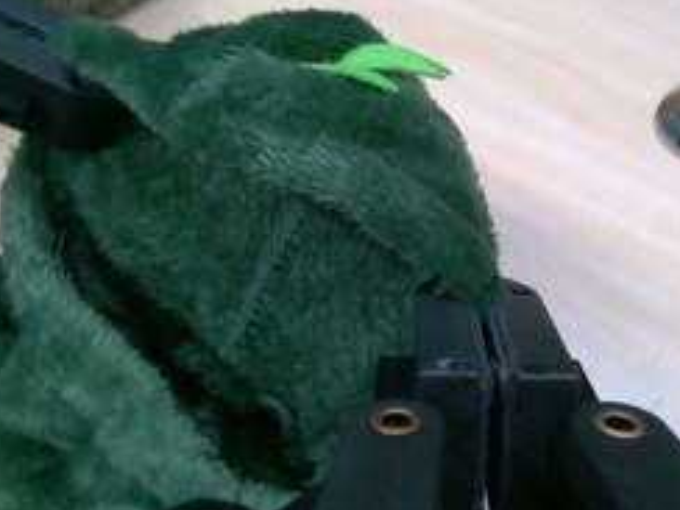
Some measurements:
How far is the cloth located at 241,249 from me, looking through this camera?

roughly 14.3 centimetres

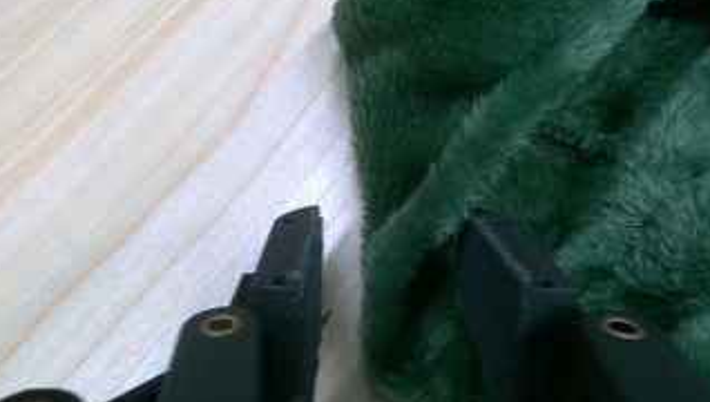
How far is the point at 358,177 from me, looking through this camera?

roughly 12.7 centimetres

